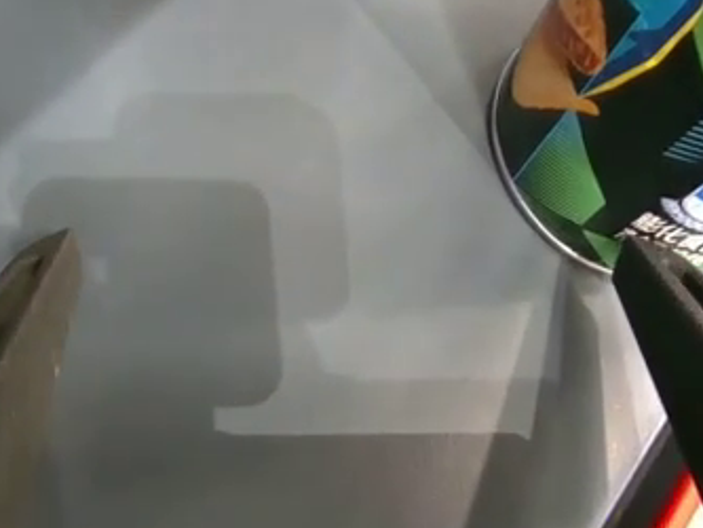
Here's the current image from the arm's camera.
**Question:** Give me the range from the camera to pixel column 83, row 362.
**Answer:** Around 0.129 m

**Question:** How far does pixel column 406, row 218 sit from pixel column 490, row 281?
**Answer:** Around 0.021 m

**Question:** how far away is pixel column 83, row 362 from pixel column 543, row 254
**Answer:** Around 0.094 m

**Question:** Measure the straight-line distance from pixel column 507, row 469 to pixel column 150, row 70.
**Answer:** Around 0.114 m

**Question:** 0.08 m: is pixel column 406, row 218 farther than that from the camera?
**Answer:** Yes

